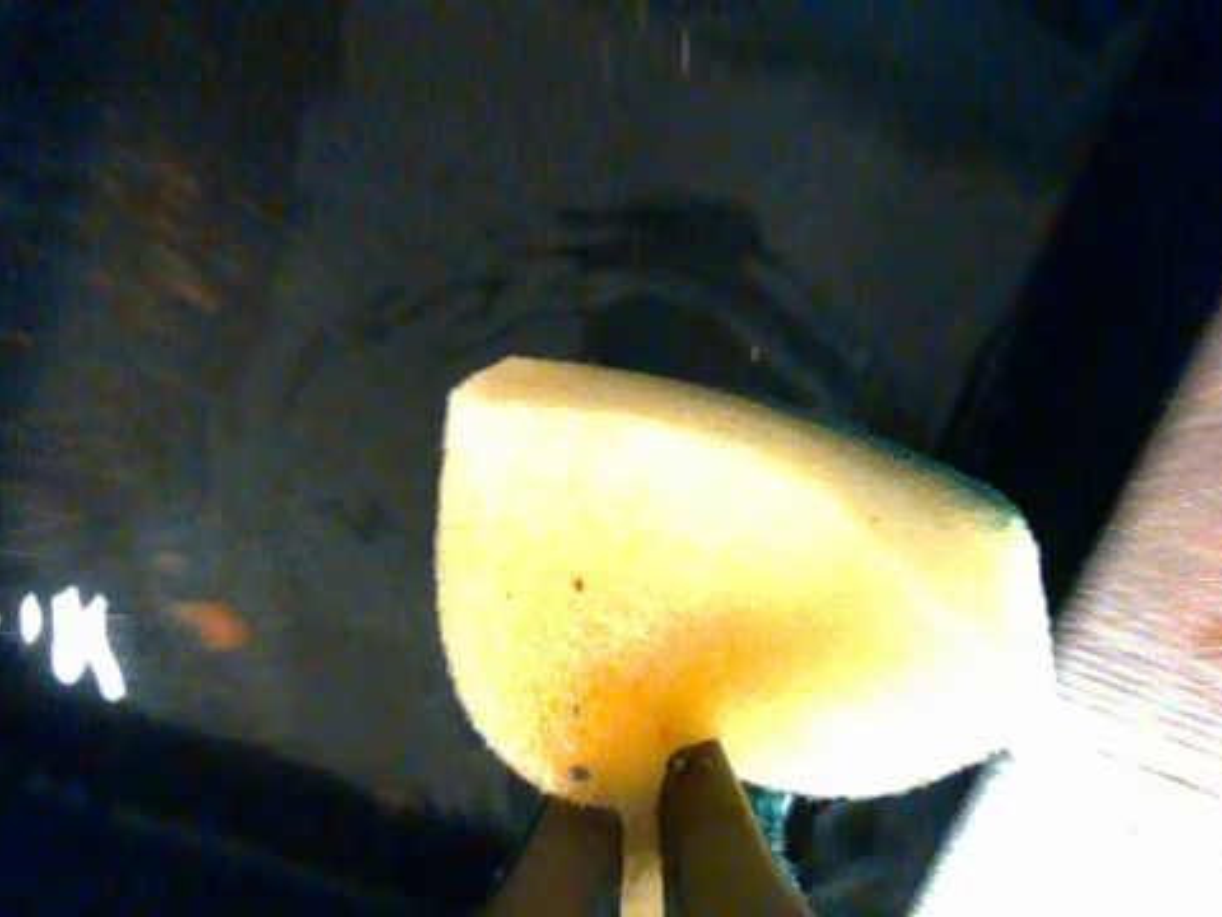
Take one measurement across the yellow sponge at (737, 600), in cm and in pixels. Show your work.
Real span ~ 5.8 cm
Opposite edges: (437, 572), (1048, 630)
Span in pixels = sqrt((1048 - 437)**2 + (630 - 572)**2) = 614 px
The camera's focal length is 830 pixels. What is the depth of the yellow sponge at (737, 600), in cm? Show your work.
Depth = focal length * real span / span in pixels = 830 * 5.8 / 614 = 7.8 cm
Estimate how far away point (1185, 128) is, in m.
0.133
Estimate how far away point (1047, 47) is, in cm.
13.1
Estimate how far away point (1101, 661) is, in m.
0.153
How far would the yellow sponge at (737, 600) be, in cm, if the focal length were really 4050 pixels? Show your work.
Depth = focal length * real span / span in pixels = 4050 * 5.8 / 614 = 38.3 cm
